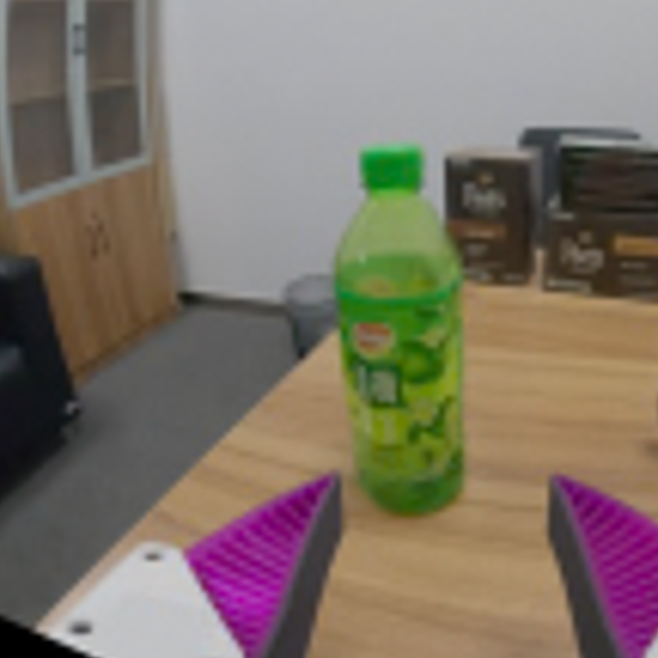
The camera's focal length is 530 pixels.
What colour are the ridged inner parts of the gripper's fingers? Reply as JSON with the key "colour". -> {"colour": "purple"}
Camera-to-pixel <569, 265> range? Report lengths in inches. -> 20.3
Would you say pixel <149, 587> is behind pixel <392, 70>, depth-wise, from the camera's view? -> no
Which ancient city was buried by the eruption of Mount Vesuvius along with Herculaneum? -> Pompeii
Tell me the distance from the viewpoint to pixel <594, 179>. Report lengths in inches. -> 18.6
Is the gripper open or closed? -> The gripper is open.
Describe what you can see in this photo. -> A plastic drink bottle stands on a wooden table, between the two fingers of a gripper. Some dark boxes sit further back on the table. Behind it are a wooden cabinet with glass doors, a black seat, a waste bin and a plain pale wall.
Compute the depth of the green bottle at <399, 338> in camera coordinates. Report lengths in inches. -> 9.4
